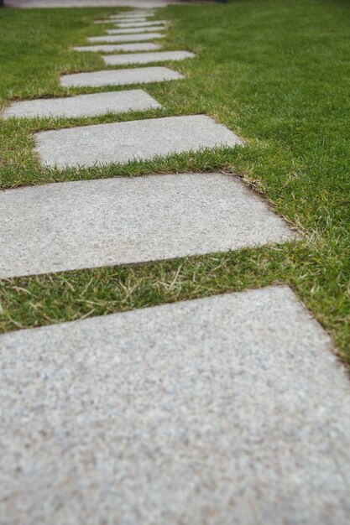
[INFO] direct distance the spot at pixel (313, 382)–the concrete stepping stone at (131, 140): 1.15 m
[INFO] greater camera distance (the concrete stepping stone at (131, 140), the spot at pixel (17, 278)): the concrete stepping stone at (131, 140)
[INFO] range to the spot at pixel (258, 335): 1.57 m
